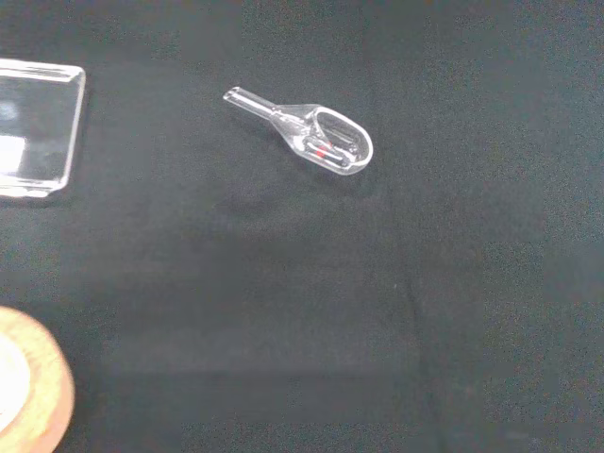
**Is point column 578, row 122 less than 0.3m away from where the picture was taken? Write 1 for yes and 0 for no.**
0

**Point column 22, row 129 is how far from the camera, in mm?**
357mm.

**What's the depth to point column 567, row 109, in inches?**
18.8in.

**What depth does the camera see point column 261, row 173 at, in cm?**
37.7cm.

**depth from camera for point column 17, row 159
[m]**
0.345m.

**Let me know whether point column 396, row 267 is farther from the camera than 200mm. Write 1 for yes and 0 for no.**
1

